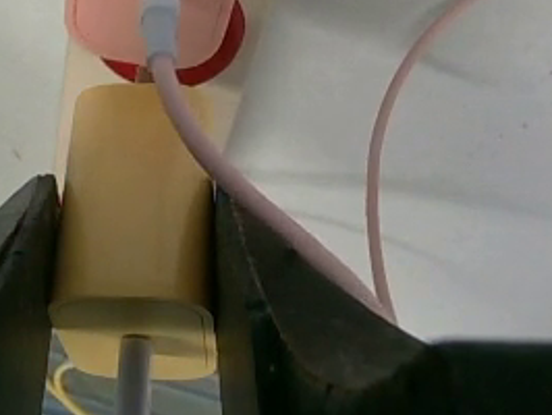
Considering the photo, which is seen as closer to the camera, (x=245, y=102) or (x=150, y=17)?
(x=150, y=17)

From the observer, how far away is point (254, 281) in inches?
3.81

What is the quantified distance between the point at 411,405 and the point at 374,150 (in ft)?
0.747

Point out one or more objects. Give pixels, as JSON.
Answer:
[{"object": "yellow plug", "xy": [131, 227]}]

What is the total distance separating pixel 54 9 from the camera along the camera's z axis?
219 mm

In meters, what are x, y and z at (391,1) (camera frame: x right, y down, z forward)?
(0.031, -0.055, 0.218)

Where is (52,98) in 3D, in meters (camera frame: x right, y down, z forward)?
(-0.069, -0.033, 0.244)

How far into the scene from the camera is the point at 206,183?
0.456 feet

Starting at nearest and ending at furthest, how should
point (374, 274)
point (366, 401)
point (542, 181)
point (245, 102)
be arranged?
1. point (366, 401)
2. point (245, 102)
3. point (542, 181)
4. point (374, 274)

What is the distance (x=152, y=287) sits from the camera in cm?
9.4

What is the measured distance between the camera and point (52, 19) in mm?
222

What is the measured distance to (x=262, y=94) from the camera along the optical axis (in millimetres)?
243

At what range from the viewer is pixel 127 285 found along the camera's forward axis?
119 mm

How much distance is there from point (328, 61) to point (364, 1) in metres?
0.022

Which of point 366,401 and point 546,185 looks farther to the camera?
point 546,185

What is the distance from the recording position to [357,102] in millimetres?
245

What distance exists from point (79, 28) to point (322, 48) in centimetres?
10.8

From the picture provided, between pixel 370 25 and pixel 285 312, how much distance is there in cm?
15.3
